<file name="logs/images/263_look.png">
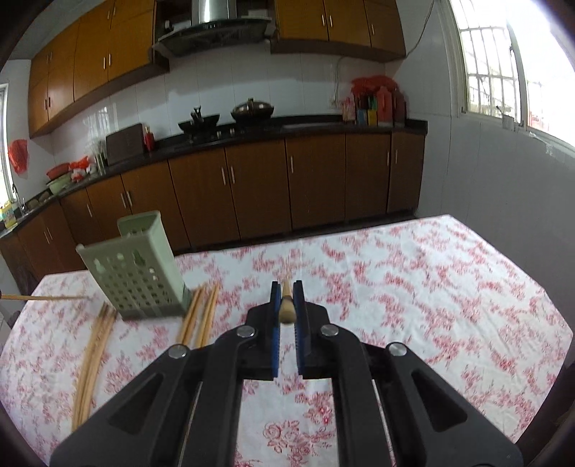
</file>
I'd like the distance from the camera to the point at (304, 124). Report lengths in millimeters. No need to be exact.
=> 1715mm.
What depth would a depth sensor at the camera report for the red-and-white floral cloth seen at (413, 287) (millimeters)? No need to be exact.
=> 290mm.
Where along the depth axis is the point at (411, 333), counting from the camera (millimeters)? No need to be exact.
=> 222mm.
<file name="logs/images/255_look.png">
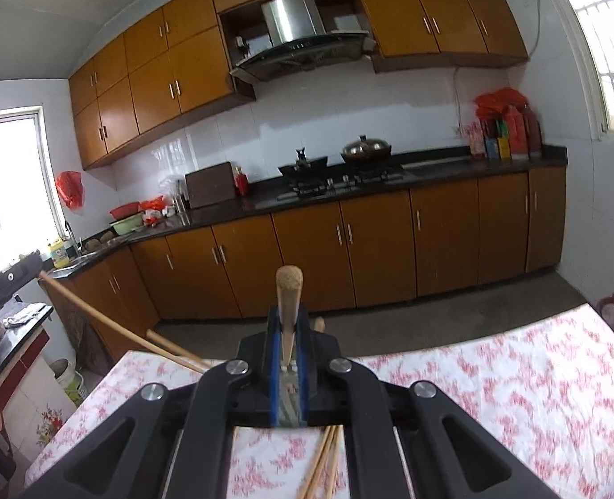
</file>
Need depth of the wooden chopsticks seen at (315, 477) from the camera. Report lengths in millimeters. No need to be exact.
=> 271mm.
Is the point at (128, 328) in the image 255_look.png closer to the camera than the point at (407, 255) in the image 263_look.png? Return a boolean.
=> False
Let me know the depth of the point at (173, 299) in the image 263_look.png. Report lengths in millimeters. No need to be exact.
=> 264mm.
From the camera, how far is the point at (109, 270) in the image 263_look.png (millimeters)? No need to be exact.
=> 214mm.
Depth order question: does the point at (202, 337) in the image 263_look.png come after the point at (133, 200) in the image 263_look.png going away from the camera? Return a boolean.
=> False
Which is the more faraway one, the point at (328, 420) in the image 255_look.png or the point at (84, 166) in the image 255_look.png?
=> The point at (84, 166) in the image 255_look.png.
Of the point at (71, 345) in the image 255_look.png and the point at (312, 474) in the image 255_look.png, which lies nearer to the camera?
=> The point at (312, 474) in the image 255_look.png.
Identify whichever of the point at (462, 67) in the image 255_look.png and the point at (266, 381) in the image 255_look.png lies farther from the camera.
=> The point at (462, 67) in the image 255_look.png.
